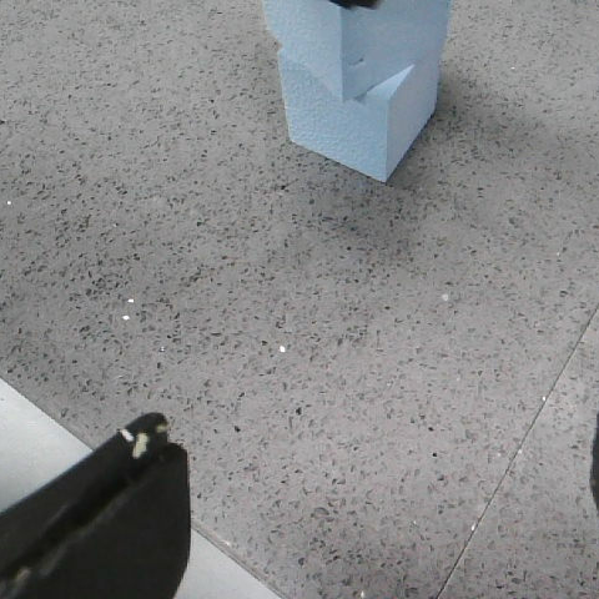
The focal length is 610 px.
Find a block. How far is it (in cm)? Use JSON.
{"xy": [367, 131], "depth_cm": 29.3}
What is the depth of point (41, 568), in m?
0.072
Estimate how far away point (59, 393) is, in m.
0.260
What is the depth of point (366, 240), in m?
0.299
